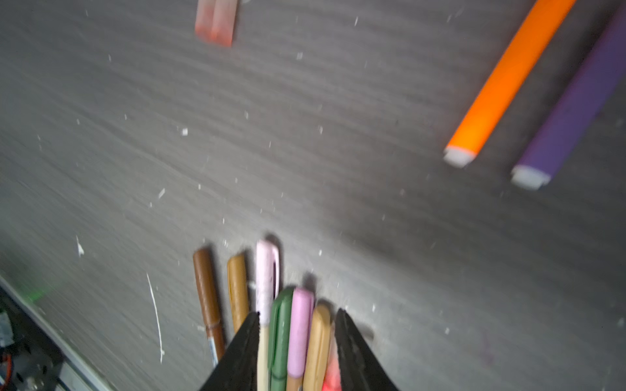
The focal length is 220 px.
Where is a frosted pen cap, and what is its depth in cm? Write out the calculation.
Position in the image: (268, 264)
Endpoints: (267, 241), (267, 325)
Span in pixels = 325 - 241 = 84 px
Real span ≈ 5.9 cm
Depth = focal length · real span / span in pixels = 220 · 5.9 / 84 = 15.5 cm
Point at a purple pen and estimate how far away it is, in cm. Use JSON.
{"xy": [559, 126], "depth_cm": 10.9}
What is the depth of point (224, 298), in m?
0.185
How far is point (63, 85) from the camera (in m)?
0.237
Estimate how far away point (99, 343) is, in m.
0.234
